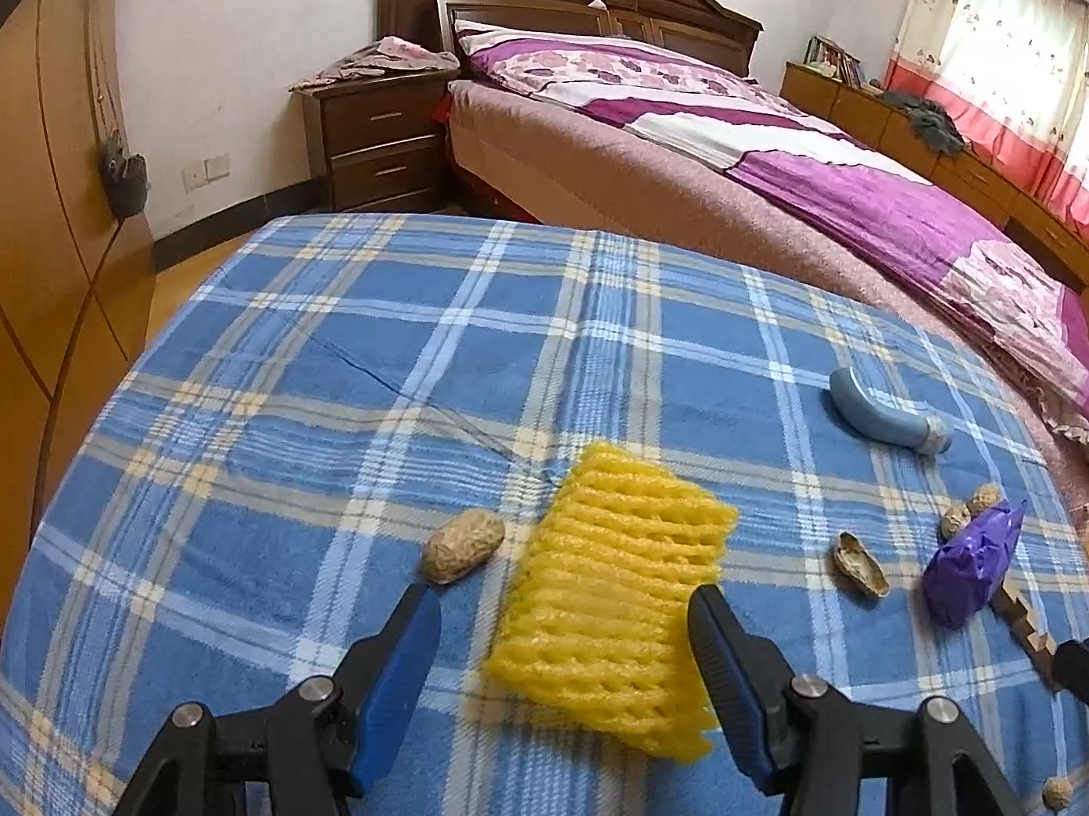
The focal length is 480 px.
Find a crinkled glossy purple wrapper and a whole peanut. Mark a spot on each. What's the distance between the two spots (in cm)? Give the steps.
Crinkled glossy purple wrapper: pixel (971, 567), depth ≈ 12.3 cm
Whole peanut: pixel (463, 549), depth ≈ 12.5 cm
Offset in the image plane ≈ 17.1 cm
Depth offset = 12.5 − 12.3 = 0.2 cm
Total distance = √(offset in the image plane² + depth offset²) = √(17.1² + 0.2²) = 17.1 cm
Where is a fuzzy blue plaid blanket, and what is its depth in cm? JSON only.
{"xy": [342, 391], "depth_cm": 16.5}
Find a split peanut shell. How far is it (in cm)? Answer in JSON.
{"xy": [861, 567], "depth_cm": 14.5}
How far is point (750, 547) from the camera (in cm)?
14.9
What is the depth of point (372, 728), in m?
0.070
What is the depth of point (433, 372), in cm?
17.7
